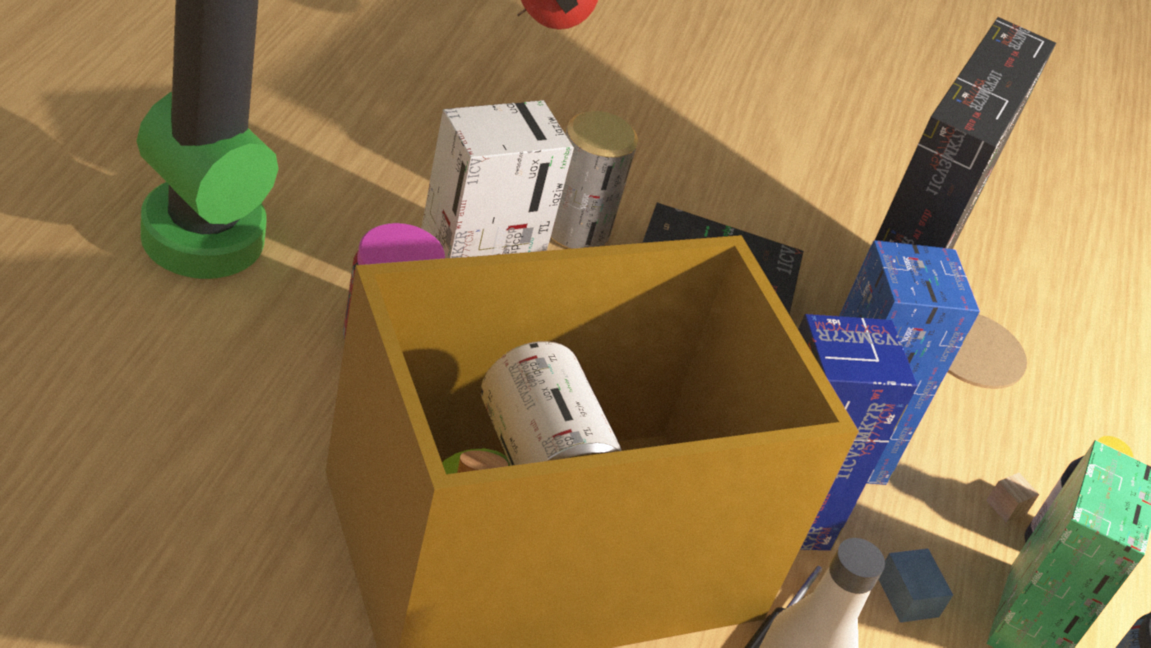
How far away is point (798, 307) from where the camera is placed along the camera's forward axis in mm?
1454

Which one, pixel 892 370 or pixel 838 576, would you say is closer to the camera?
pixel 838 576

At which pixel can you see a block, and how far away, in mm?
(914, 585), 1193 mm

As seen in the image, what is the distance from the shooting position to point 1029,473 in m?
1.357

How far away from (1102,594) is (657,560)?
13.41 inches

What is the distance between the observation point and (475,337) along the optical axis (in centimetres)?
112.1

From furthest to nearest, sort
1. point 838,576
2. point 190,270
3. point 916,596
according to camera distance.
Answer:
point 190,270 → point 916,596 → point 838,576

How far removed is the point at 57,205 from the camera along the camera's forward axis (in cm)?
134.3

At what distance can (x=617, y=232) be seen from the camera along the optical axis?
147.9cm

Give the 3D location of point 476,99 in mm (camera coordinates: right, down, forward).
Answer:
(-103, -235, 1588)

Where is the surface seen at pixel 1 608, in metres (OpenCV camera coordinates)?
(-0.395, 0.195, 1.046)

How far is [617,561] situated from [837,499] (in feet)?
0.764

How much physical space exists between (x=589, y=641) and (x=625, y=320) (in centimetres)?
24.3

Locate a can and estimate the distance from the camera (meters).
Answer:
[593, 178], 1.382 meters

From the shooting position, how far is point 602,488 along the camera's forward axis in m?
0.974

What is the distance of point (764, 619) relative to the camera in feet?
3.860

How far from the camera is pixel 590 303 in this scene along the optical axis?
3.732ft

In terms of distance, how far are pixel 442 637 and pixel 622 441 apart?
0.295 meters

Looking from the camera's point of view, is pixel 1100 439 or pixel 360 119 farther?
pixel 360 119
